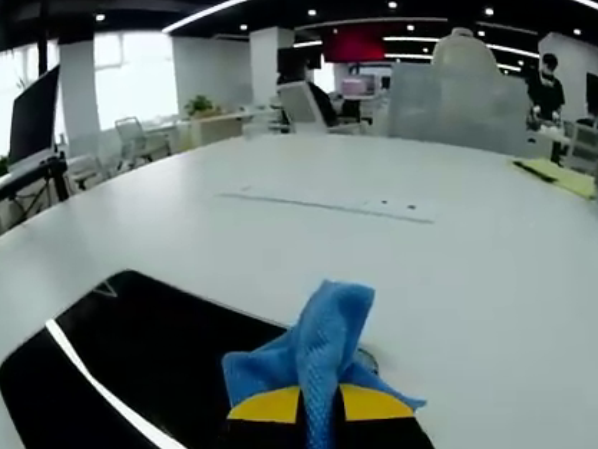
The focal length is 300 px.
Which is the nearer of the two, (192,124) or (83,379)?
(83,379)

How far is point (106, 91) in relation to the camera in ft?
12.49

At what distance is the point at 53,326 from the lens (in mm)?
167

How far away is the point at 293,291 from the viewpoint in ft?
0.68

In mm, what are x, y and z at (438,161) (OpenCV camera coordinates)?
(291, -139, 584)

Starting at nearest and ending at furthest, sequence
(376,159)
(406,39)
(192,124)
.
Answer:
(376,159) → (192,124) → (406,39)

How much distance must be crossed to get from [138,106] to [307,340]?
17.908 ft

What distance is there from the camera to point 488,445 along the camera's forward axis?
8.6 centimetres

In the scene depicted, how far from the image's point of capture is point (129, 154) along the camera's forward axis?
11.416ft

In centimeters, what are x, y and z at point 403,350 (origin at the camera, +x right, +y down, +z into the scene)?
(5.8, 6.8, 14.9)

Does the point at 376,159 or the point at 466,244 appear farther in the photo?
the point at 376,159

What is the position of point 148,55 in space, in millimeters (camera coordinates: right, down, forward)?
(-2644, -3060, 4276)

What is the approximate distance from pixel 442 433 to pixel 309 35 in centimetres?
718.1

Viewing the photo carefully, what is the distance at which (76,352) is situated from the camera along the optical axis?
0.477 ft

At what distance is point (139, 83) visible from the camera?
4284 millimetres

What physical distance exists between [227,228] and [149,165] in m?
0.58

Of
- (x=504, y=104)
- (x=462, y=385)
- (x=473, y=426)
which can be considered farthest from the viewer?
(x=504, y=104)

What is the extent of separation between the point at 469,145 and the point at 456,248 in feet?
2.40

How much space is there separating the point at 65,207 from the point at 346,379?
2.168 ft

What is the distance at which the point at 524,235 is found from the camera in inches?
10.31

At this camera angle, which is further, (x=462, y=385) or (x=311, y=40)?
(x=311, y=40)

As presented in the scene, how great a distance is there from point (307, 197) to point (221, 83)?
633.2 centimetres

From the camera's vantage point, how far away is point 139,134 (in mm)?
3574
